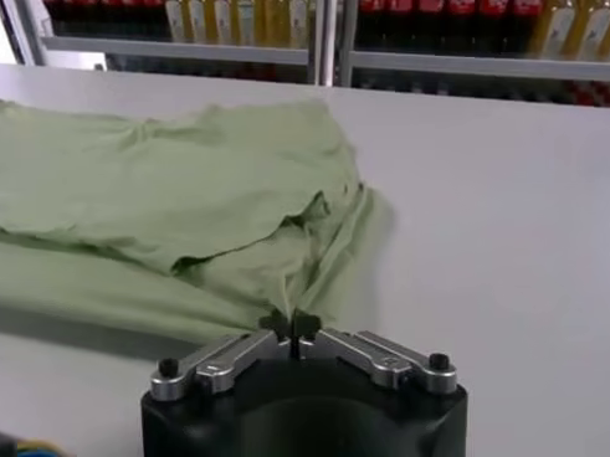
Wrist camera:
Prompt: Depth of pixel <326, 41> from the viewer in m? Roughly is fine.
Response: 1.01

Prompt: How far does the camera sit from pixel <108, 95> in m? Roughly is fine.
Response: 0.63

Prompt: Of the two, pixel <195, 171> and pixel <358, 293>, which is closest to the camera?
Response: pixel <358, 293>

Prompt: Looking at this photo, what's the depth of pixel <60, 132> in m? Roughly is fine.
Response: 0.49

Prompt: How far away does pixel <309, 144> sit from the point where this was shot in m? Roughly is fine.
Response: 0.47

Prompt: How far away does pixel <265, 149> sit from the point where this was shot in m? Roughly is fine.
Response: 0.46

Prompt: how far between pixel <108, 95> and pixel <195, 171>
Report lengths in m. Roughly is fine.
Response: 0.33

